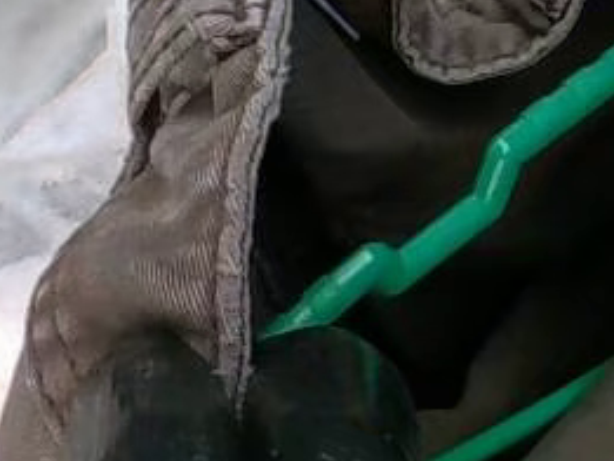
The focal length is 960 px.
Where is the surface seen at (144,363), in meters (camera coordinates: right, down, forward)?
(-0.014, 0.012, 0.082)

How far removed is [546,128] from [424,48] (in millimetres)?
25

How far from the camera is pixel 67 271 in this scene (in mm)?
112

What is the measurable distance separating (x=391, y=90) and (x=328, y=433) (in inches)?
3.24

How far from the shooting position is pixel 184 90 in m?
0.111

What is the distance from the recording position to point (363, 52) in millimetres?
141

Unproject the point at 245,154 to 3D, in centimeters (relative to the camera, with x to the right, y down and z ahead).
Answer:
(-0.6, -0.8, 9.6)

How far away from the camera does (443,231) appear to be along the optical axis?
0.417 feet

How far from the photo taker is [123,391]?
0.077 metres

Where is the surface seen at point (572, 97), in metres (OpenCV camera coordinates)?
(0.034, -0.017, 0.132)

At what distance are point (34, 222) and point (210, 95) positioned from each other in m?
0.770

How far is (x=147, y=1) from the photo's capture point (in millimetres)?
125

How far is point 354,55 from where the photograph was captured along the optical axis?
0.459 ft

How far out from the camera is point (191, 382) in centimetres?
7.8

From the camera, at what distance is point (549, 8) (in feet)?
0.486

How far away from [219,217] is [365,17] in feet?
0.182
